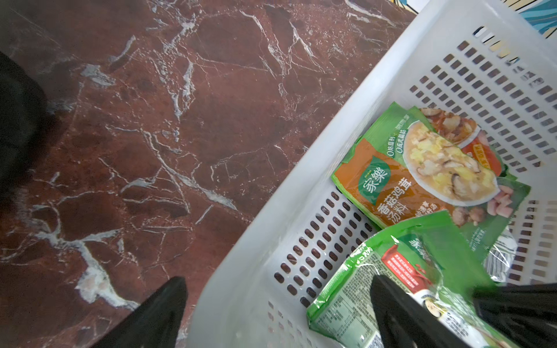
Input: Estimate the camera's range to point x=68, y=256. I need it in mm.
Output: about 157 mm
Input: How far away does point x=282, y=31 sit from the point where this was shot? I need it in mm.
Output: about 256 mm
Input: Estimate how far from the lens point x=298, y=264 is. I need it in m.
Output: about 0.186 m
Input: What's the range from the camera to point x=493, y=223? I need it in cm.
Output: about 18.7 cm
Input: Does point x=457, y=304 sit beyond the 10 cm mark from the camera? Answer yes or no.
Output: yes
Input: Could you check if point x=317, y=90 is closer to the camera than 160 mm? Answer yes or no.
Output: no
